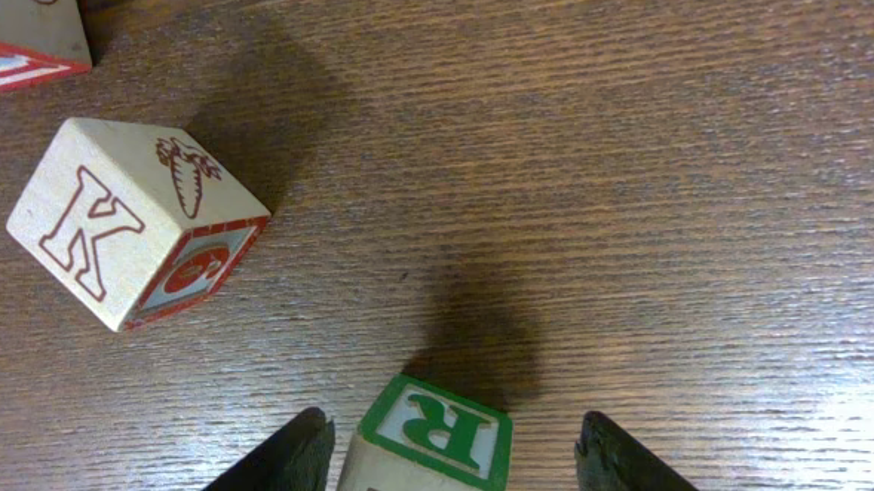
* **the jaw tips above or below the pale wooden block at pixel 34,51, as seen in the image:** below
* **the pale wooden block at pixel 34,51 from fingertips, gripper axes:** 9 centimetres to the left / 7 centimetres up / 4 centimetres forward
